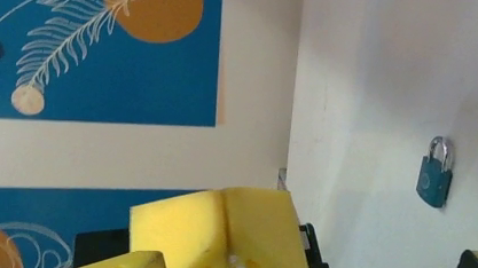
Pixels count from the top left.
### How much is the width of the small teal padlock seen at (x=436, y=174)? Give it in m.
Roughly 0.020m.

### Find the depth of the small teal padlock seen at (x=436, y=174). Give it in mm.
The camera is 274mm from the small teal padlock seen at (x=436, y=174).

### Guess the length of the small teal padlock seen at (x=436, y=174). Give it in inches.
1.6in, roughly.

